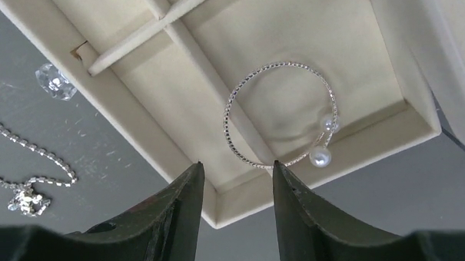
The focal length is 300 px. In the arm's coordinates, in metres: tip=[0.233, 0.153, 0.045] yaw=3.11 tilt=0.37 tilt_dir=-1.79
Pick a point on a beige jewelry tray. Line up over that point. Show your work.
Beige jewelry tray: at (229, 9)
Going straight down, the gripper lands at: (235, 143)
Error right in the image ≈ -0.002 m
Error up in the image ≈ 0.071 m
Image right, in the arm's axes = (cos(yaw), sin(yaw)) = (cos(3.11), sin(3.11)) = (-1.000, 0.032)
Image up, in the arm's axes = (-sin(yaw), cos(yaw)) = (-0.032, -1.000)
Move = error right × image right + error up × image up = -0.002 × (-1.000, 0.032) + 0.071 × (-0.032, -1.000) = (0.000, -0.071) m
New position = tip + move = (0.233, 0.153) + (0.000, -0.071) = (0.233, 0.082) m
Distance to move = √(0.000² + (-0.071)²) = 0.071 m
Lined up before the move (within 0.02 m)? 0.071 ≥ 0.02, so no
